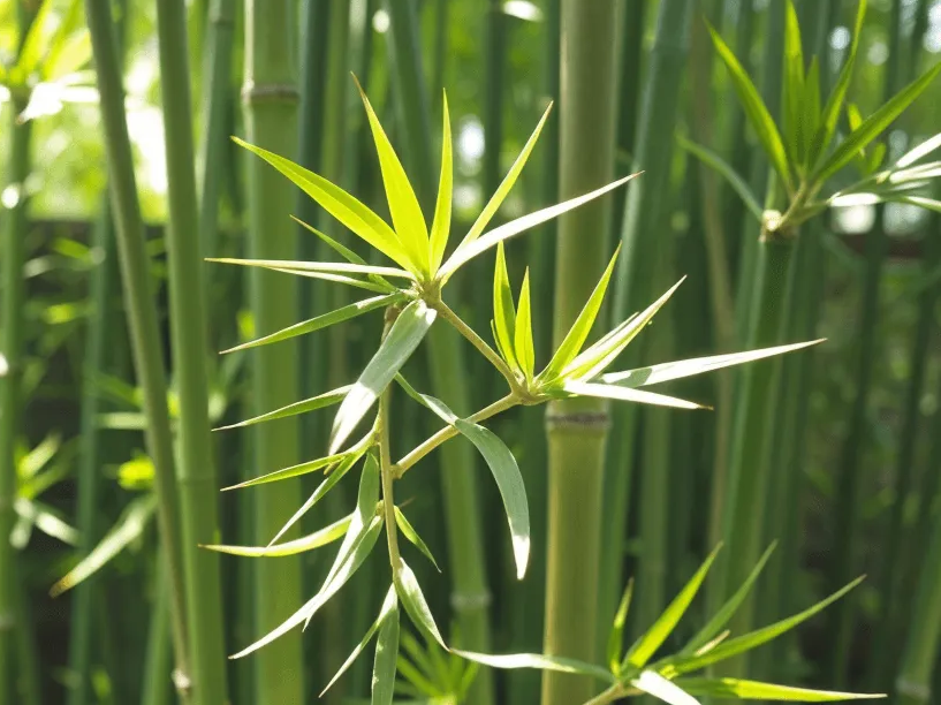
(1) How far away from the viewer does the narrow pointed leaf at (697, 366) sit?
(A) 194.0 in
(B) 108.5 in
(C) 33.9 in
(D) 60.6 in
Solution: C
(2) how far behind the bamboo leaf at (382, 685), depth-wise, is point (274, 189)?
(A) 12.3 in
(B) 4.8 in
(C) 7.7 in
(D) 3.0 in
Solution: A
(3) What distance separates point (571, 685) from the camera?
(A) 43.8 in
(B) 203.5 in
(C) 121.9 in
(D) 73.1 in
Solution: A
(4) Tell me the distance from the viewpoint to point (574, 237).
(A) 9.0 in
(B) 4.1 in
(C) 43.0 in
(D) 19.7 in
Solution: C
(5) Please tell me the depth of point (594, 106) as seen from the camera.
(A) 42.0 in
(B) 87.0 in
(C) 180.4 in
Solution: A
(6) How much is the distance from the bamboo leaf at (382, 685) to the narrow pointed leaf at (697, 366)?
(A) 25.1 in
(B) 15.2 in
(C) 9.2 in
Solution: C
(7) What's the as-the-crow-flies distance from point (574, 237) to point (594, 106)?
(A) 0.7 in
(B) 1.6 in
(C) 3.3 in
(D) 0.3 in
Solution: C
(8) Quick check: how far is point (274, 189) from point (571, 685)?
(A) 9.9 in
(B) 16.1 in
Solution: B
